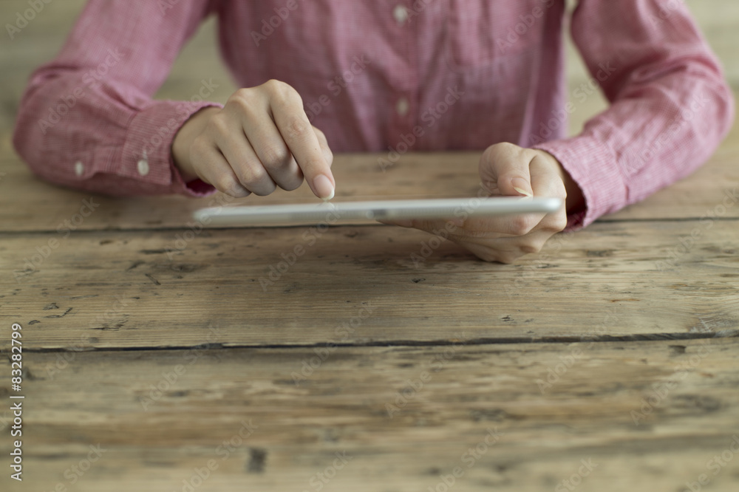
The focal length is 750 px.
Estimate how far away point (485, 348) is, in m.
0.46
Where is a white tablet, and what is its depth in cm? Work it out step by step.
Location: (371, 211)
Edge pixels: (193, 214), (560, 202)
Size in pixels = √((560 - 193)² + (214 - 202)²) = 367 px
Physical size ≈ 21.4 cm
Depth = focal length × physical size / size in pixels = 750 × 21.4 / 367 = 43.7 cm
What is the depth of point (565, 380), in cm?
43.9
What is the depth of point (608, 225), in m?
0.61
